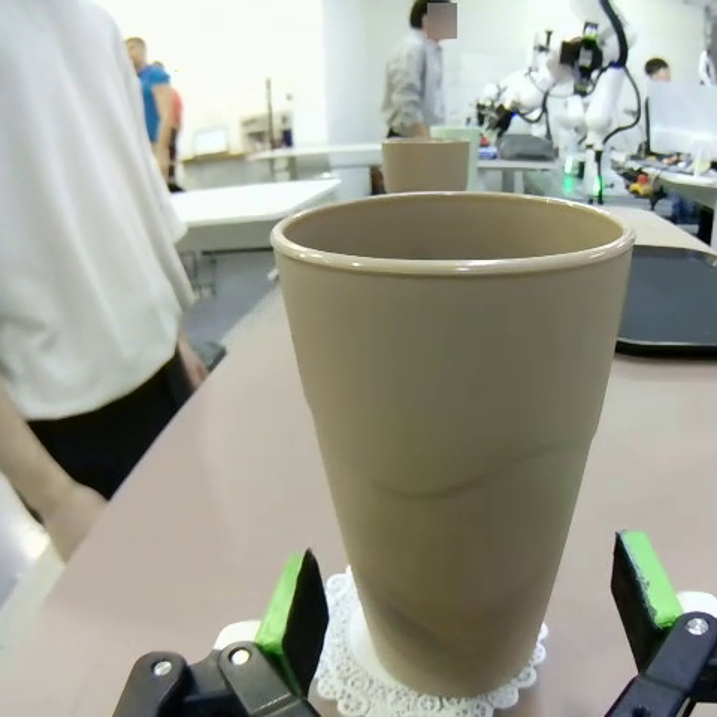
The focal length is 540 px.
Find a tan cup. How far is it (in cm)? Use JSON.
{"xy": [418, 165], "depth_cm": 47.2}
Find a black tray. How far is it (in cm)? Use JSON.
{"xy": [695, 305], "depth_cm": 53.4}
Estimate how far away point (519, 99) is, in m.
2.154
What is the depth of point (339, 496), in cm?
13.9
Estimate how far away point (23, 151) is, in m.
0.375
